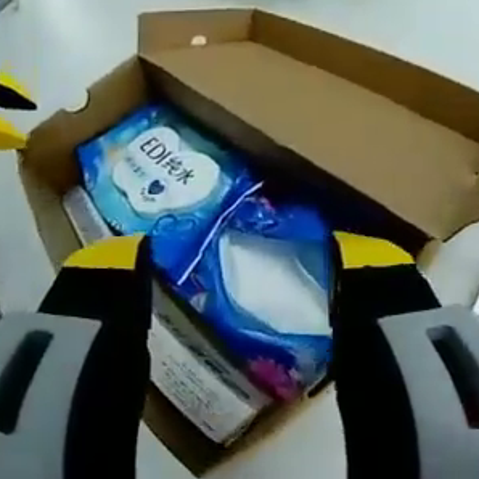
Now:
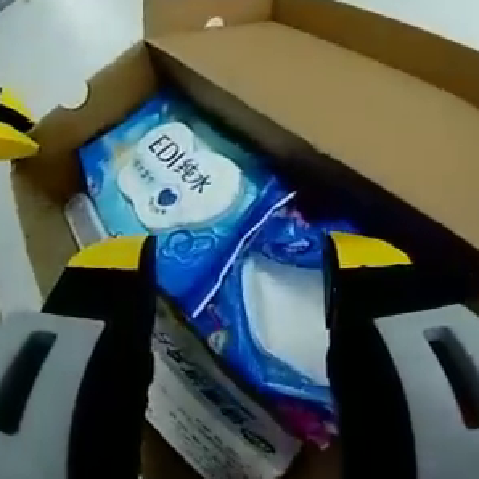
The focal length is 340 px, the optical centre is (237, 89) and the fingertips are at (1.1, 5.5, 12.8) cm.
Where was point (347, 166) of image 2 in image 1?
[309, 160]
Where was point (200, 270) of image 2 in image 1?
[184, 245]
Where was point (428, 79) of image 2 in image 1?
[387, 95]
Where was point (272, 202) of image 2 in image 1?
[244, 190]
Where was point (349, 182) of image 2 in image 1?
[308, 173]
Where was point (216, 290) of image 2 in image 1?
[197, 261]
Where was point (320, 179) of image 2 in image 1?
[286, 171]
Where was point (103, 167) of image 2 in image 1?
[98, 164]
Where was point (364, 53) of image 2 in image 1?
[330, 71]
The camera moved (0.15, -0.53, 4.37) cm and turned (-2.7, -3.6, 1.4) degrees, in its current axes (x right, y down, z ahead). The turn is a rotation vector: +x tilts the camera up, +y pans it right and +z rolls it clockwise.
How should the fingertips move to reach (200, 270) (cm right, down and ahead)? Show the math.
Match in image 1: (184, 245)
Lens distortion: too large to triangulate
Estimated depth ≈ 16.6 cm
Right of the camera ≈ -2.1 cm
Down from the camera ≈ 10.0 cm
From the fingertips = (right, down, depth) − fingertips = (-2.1, 10.0, 16.6) − (1.1, 5.5, 12.8) = (-3.2, 4.5, 3.8) cm
Between the fingers? no
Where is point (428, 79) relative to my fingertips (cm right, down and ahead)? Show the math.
Match in image 1: (387, 95)
Lens distortion: too large to triangulate
Estimated depth ≈ 23.8 cm
Right of the camera ≈ 15.0 cm
Down from the camera ≈ -0.7 cm
From the fingertips = (right, down, depth) − fingertips = (15.0, -0.7, 23.8) − (1.1, 5.5, 12.8) = (13.9, -6.2, 11.0) cm
Between the fingers? no
